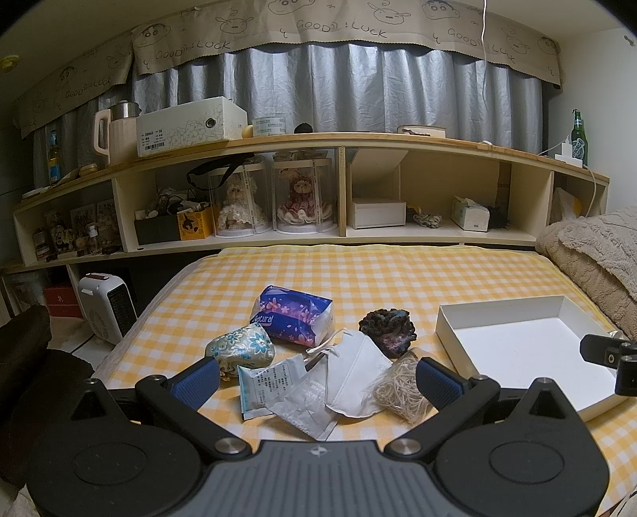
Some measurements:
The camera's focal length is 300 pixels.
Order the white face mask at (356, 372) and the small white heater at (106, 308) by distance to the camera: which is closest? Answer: white face mask
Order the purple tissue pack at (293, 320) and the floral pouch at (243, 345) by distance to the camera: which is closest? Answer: floral pouch
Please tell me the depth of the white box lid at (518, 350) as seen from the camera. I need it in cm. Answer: 40.9
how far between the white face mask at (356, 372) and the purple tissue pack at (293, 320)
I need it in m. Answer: 0.130
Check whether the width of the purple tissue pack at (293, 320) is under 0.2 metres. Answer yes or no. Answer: Yes.
